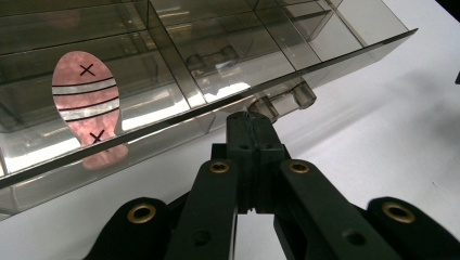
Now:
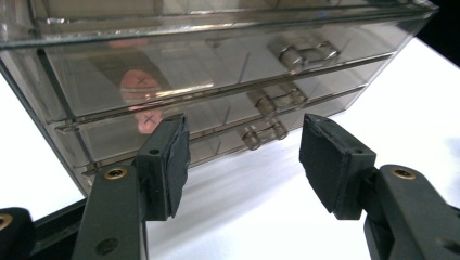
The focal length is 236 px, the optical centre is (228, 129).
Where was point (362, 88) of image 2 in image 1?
[329, 12]
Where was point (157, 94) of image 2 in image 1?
moved
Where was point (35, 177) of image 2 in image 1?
out of view
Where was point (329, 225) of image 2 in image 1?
hidden
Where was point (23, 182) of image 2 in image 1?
out of view
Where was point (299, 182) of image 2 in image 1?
hidden
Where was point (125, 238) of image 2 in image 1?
on the gripper
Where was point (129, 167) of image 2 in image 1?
on the gripper
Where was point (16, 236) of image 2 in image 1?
on the gripper
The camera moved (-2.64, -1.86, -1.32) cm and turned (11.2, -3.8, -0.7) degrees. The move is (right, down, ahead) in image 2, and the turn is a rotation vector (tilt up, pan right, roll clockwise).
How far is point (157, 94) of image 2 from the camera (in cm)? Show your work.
Match in image 1: it moved, so can't triangulate
Estimated depth ≈ 9.2 cm
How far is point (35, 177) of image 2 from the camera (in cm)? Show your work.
Match in image 1: out of view, so can't triangulate
Estimated depth ≈ 13.4 cm
